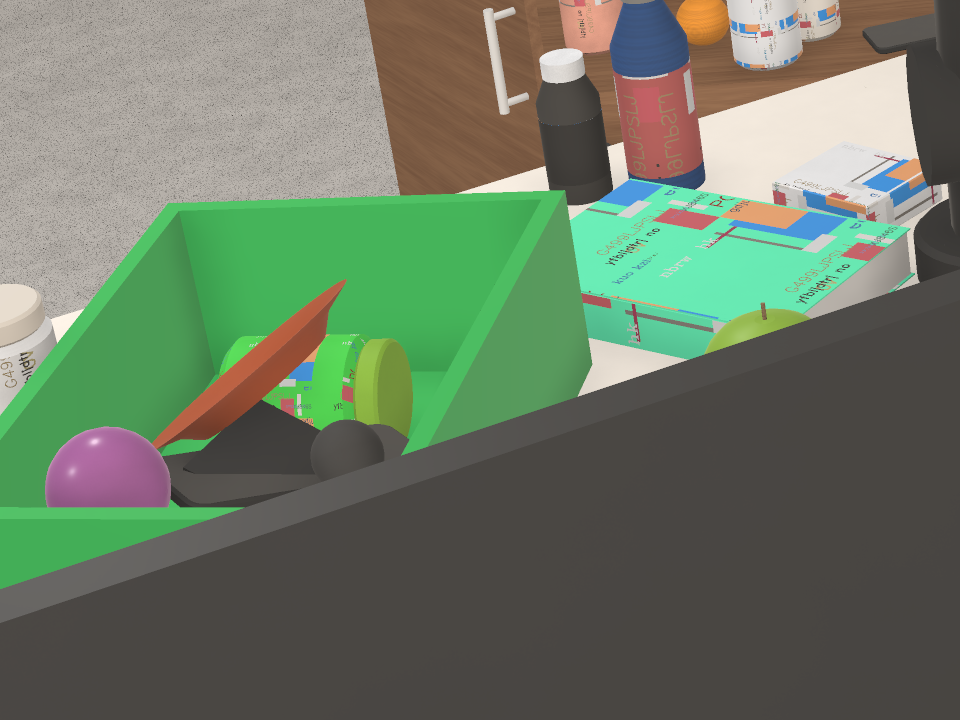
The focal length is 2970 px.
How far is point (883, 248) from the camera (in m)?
1.86
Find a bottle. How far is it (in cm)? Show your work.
Position in the image: (572, 129)
Edges: (559, 49), (583, 204)
Span in pixels = sqrt((583 - 559)^2 + (204 - 49)^2) = 157 px
True span: about 10.9 cm
Depth = focal length * true span / span in pixels = 2970 * 10.9 / 157 = 206.2 cm
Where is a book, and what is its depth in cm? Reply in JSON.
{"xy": [720, 264], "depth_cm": 187.2}
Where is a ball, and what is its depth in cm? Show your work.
Position in the image: (108, 472)
Edges: (49, 467), (166, 467)
Span in pixels = 166 - 49 = 117 px
True span: about 6.1 cm
Depth = focal length * true span / span in pixels = 2970 * 6.1 / 117 = 154.8 cm
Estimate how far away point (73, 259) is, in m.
3.94
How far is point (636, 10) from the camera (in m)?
2.00
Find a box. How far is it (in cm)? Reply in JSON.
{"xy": [858, 185], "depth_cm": 195.8}
